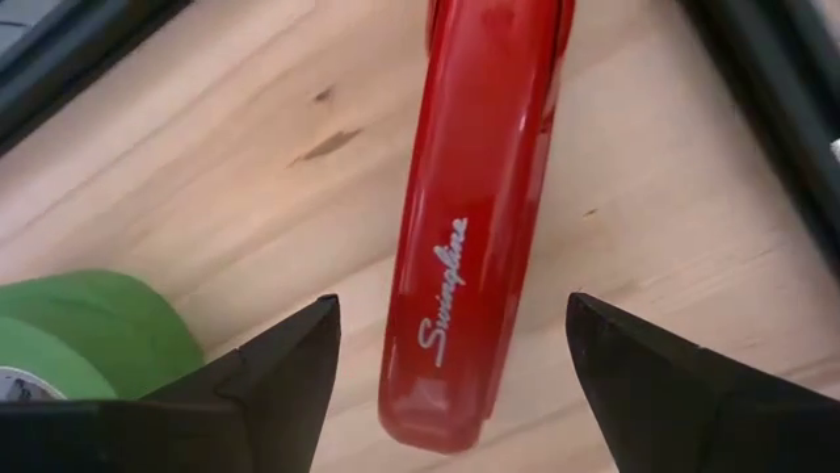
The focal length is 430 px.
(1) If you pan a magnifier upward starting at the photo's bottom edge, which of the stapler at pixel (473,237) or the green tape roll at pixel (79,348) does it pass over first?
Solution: the green tape roll
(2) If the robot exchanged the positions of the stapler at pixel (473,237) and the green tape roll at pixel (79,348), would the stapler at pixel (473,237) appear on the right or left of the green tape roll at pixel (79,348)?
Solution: left
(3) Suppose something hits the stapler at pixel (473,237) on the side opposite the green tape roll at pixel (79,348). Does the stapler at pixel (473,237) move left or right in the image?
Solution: left
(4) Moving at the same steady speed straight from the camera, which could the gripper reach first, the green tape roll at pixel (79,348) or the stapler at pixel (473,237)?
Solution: the stapler
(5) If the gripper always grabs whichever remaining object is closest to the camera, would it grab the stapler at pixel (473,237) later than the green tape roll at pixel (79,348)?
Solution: no
